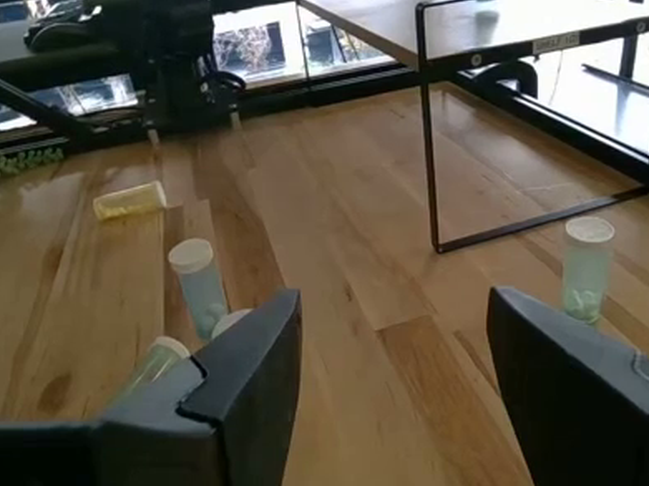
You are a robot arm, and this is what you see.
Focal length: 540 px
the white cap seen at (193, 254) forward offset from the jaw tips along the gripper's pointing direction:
8 inches
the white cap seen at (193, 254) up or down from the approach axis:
down
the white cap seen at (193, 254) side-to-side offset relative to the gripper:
left: 4 inches
